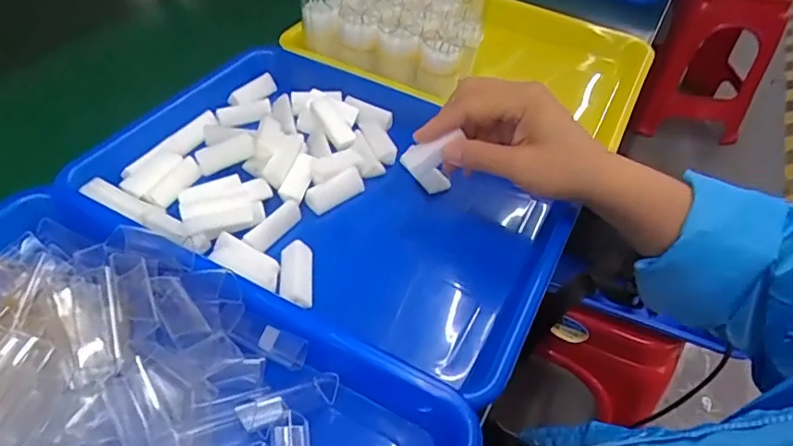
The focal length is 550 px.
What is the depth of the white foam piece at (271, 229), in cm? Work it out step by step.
Edge pixels: (247, 244), (298, 203)
True span ~ 4.6 cm
Span in the image = sqrt((298 - 247)**2 + (244 - 203)**2) = 65 px
Distance = focal length * true span / span in the image = 550 * 4.6 / 65 = 38.9 cm
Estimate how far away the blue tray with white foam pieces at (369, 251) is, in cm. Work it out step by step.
Edge pixels: (69, 165), (512, 373)
True span ~ 37.5 cm
Span in the image = sqrt((512 - 69)**2 + (373 - 165)**2) = 489 px
Distance = focal length * true span / span in the image = 550 * 37.5 / 489 = 42.2 cm
